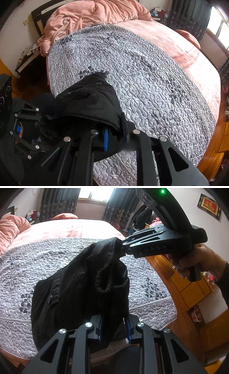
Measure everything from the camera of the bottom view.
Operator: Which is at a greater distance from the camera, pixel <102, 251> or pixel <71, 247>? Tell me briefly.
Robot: Out of pixel <102, 251> and pixel <71, 247>, the one further from the camera is pixel <71, 247>.
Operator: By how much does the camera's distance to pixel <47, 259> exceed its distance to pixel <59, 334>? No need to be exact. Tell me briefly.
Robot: Behind pixel <59, 334>, at a greater camera distance, sits pixel <47, 259>, by 303 mm.
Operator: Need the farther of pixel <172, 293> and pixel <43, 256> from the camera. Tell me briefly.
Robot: Of the two, pixel <172, 293> and pixel <43, 256>, the farther is pixel <172, 293>.
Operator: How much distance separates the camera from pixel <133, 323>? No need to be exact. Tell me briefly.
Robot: The distance from the camera to pixel <133, 323> is 91 mm.
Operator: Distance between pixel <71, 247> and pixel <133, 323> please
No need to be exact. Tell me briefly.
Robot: A string stretched from pixel <71, 247> to pixel <133, 323> would measure 583 mm.
